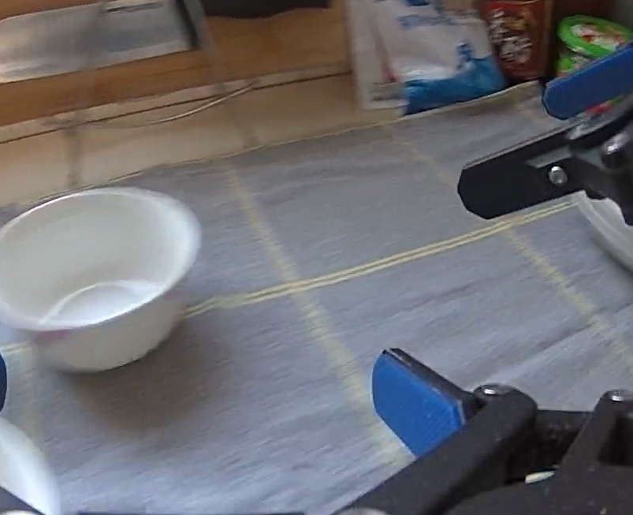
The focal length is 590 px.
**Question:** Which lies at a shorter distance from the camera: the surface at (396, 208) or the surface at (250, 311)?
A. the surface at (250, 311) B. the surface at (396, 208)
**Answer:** A

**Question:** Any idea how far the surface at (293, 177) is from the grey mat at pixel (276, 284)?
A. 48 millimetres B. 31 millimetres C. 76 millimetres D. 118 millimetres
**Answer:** D

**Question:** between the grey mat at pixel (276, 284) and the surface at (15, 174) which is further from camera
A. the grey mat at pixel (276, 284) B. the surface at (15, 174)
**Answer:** B

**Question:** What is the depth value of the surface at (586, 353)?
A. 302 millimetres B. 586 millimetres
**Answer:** A

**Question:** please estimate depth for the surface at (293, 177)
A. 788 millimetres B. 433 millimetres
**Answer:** B

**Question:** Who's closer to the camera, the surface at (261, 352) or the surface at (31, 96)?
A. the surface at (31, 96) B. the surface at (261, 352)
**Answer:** B

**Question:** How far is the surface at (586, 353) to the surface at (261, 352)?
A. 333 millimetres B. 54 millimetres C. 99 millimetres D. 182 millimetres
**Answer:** D

